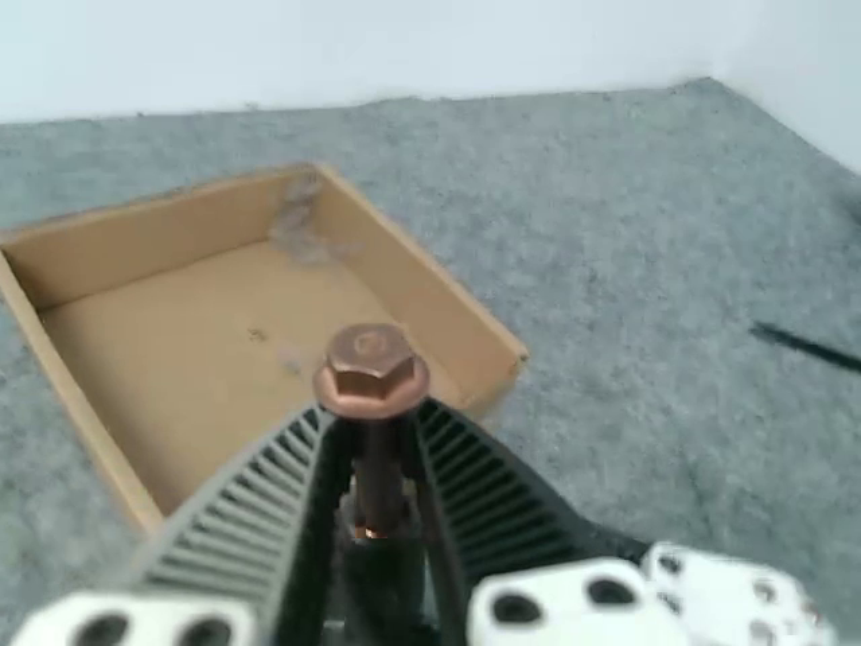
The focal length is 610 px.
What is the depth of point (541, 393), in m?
0.28
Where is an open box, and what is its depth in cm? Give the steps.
Position in the image: (94, 263)
Opposite edges: (56, 387), (429, 256)
Apparent size = √((429 − 56)² + (387 − 256)²) = 395 px
Actual size ≈ 16.0 cm
Depth = focal length × actual size / apparent size = 610 × 16.0 / 395 = 24.7 cm
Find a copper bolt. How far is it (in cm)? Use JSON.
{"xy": [373, 370], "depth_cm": 10.3}
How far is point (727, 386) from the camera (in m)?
0.31
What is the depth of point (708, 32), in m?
0.59
